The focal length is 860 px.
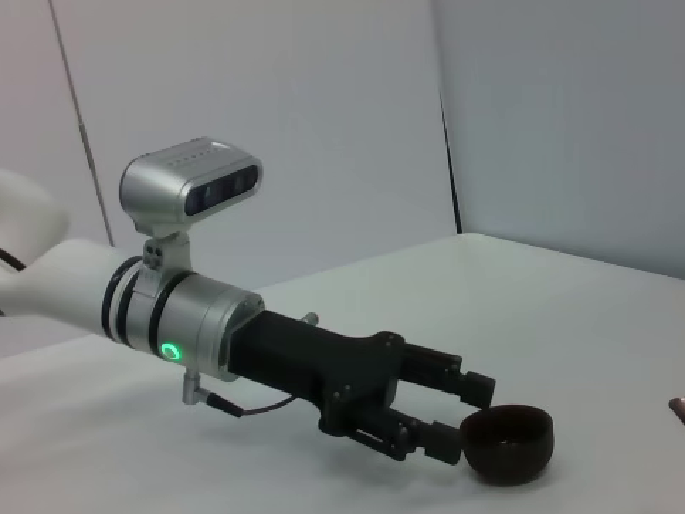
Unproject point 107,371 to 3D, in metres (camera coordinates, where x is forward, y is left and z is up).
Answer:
(0.746, 0.203, -0.099)

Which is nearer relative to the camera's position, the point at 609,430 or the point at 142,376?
the point at 609,430

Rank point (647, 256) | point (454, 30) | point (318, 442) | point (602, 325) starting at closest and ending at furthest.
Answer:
point (318, 442)
point (602, 325)
point (647, 256)
point (454, 30)

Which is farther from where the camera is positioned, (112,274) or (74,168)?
(74,168)

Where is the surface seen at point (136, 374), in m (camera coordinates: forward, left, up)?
(0.726, 0.173, -0.099)

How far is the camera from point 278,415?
59.5 cm

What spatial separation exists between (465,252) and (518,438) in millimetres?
497

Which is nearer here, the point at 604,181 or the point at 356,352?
the point at 356,352

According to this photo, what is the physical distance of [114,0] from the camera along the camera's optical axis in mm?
817

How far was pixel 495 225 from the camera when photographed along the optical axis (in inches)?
38.73

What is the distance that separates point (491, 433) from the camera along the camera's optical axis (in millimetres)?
475

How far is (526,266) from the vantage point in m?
0.858

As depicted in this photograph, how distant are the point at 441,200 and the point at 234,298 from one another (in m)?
0.557

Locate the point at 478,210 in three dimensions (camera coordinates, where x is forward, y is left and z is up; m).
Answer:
(1.004, -0.159, 0.054)

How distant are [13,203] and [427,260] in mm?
498

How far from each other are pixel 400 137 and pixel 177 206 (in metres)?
0.542

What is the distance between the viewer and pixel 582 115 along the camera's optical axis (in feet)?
2.657

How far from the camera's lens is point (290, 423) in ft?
1.897

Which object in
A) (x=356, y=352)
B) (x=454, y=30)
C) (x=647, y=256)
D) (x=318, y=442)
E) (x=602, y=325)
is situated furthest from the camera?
(x=454, y=30)

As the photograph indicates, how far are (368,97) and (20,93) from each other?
1.169ft

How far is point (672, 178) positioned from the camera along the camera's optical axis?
73.1 centimetres

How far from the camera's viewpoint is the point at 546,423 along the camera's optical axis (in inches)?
17.81

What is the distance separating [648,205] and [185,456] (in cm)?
46.3
